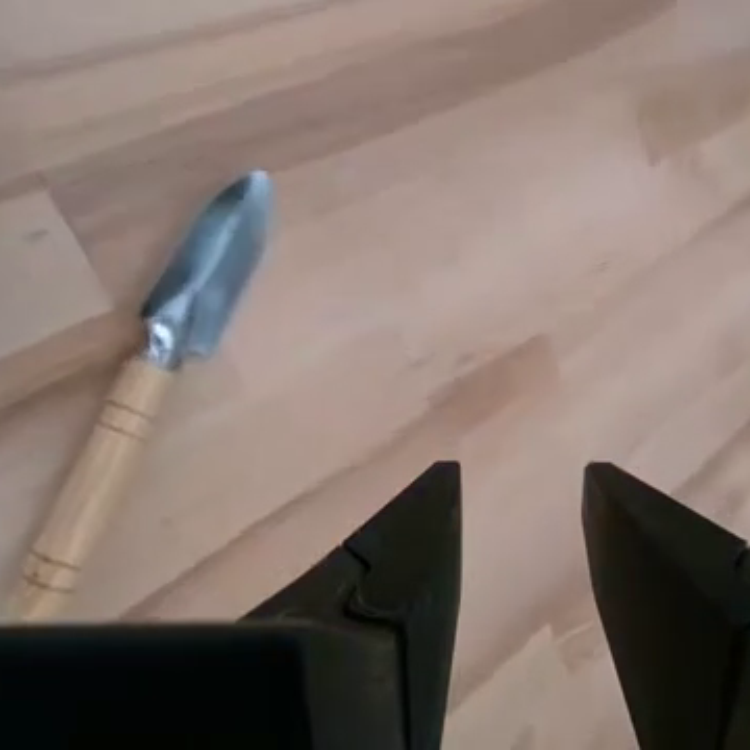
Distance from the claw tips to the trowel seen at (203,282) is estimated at 162 millimetres.
